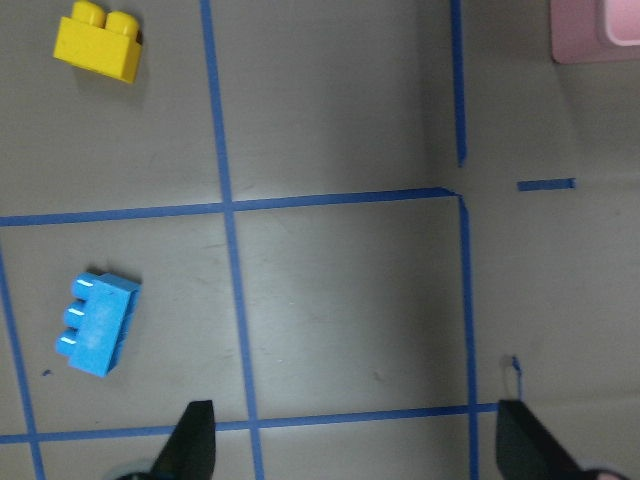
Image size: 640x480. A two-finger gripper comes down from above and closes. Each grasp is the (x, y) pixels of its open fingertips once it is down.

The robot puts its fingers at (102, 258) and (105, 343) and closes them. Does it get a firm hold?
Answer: No

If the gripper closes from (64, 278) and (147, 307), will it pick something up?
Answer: Yes

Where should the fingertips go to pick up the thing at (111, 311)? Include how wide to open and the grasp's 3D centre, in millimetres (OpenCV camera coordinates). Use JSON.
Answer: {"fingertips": [[60, 305], [137, 331]], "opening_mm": 81, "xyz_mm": [-230, 81, 472]}

